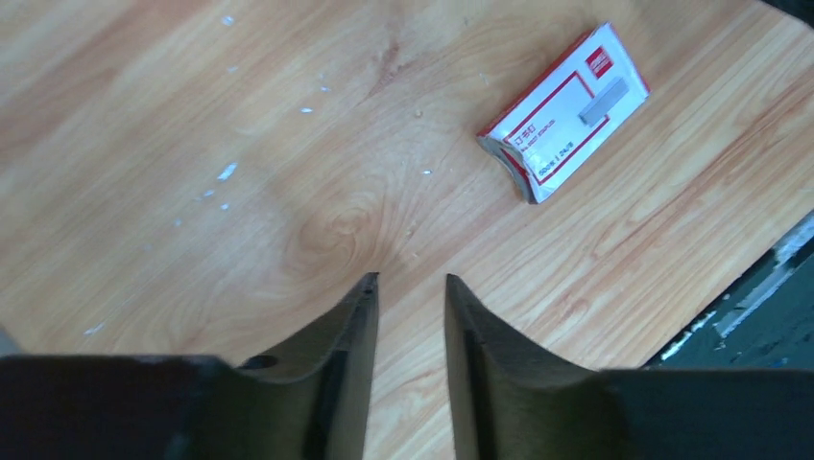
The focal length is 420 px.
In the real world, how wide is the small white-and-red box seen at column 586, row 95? The physical width of the small white-and-red box seen at column 586, row 95 comes out to 4.0 cm.
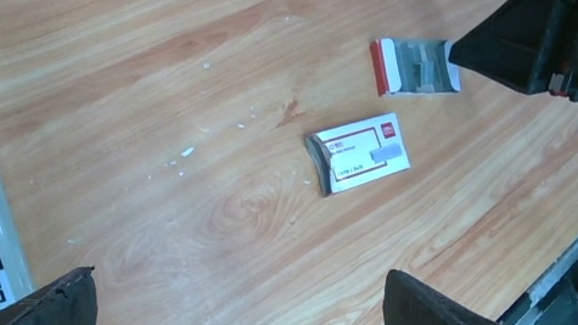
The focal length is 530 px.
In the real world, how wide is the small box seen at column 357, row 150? The physical width of the small box seen at column 357, row 150 comes out to 3.8 cm.
